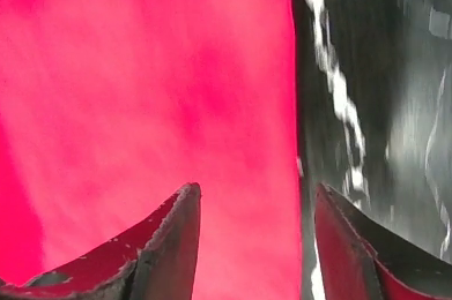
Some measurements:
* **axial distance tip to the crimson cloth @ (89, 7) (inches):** 4
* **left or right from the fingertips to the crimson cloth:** left
